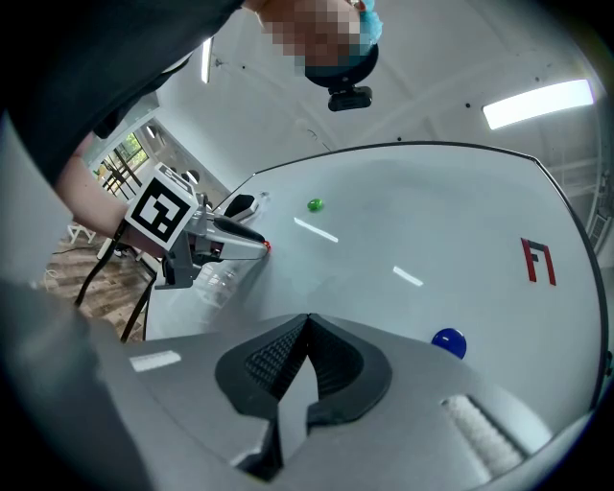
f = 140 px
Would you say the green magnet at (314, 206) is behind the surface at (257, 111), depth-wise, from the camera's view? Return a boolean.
false

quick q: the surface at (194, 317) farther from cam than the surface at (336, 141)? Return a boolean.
false

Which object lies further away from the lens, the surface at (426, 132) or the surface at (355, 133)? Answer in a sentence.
The surface at (355, 133) is further.

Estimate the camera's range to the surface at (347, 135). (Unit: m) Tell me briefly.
About 2.10 metres.

